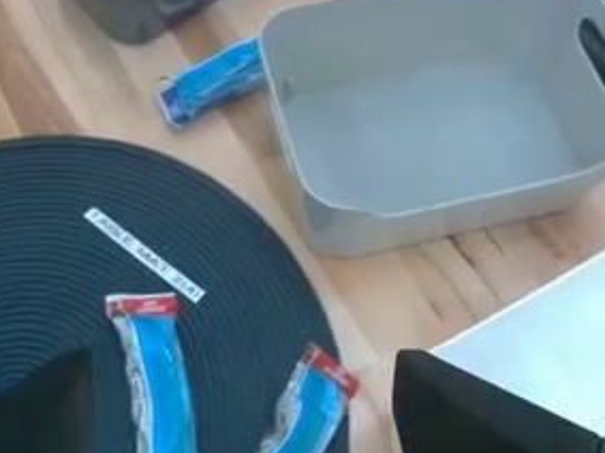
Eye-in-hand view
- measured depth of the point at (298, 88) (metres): 0.478
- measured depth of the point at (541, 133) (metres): 0.478
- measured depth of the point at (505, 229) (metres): 0.452
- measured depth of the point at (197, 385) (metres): 0.392
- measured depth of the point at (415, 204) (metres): 0.452
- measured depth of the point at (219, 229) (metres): 0.439
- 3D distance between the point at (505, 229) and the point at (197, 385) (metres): 0.212
